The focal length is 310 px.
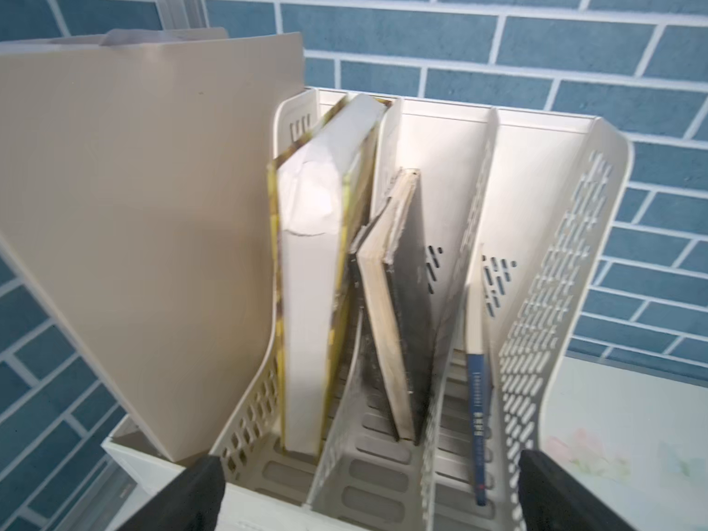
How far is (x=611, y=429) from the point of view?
32.5 centimetres

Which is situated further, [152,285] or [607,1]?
[607,1]

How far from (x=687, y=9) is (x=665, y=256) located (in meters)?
0.211

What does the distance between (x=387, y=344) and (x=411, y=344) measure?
0.023 meters

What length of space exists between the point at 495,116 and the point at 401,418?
262 mm

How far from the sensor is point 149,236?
0.168m

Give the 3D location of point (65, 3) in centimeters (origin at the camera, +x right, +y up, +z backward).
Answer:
(-25.6, 22.0, -30.4)

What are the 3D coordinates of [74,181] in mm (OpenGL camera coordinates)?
(-112, 32, -134)

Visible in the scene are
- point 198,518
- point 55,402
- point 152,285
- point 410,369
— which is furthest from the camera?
point 55,402

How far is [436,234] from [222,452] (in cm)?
27.3

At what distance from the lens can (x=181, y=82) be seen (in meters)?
0.166

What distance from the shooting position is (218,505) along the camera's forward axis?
0.282 ft

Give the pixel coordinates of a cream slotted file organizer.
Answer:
(560, 281)

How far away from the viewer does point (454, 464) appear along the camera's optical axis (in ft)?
0.948

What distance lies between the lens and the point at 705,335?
355mm

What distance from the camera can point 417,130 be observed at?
0.294 meters

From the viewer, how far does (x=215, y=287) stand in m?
0.221

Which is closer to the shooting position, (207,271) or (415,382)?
(207,271)
